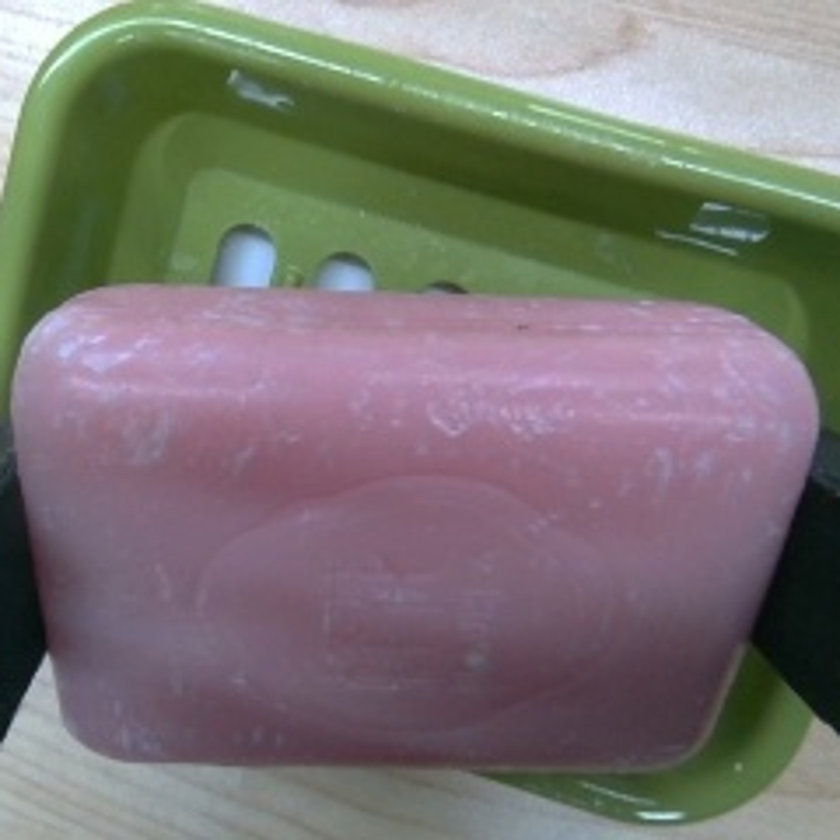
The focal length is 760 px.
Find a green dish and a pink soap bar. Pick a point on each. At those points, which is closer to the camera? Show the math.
Green dish: at (215, 120), depth ≈ 12.2 cm
Pink soap bar: at (411, 512), depth ≈ 6.9 cm
Compare the depths: 6.9 < 12.2
Answer: pink soap bar
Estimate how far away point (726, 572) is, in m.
0.072
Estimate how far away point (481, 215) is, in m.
0.115
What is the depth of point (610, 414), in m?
0.066
